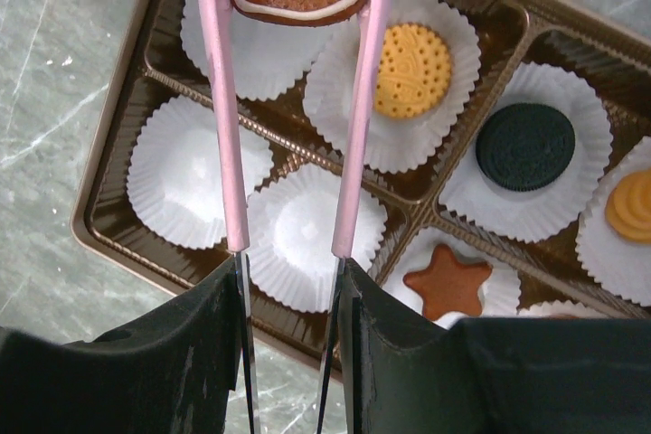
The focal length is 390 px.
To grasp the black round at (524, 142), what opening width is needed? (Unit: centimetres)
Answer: 5
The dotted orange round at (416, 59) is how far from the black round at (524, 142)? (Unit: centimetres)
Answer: 7
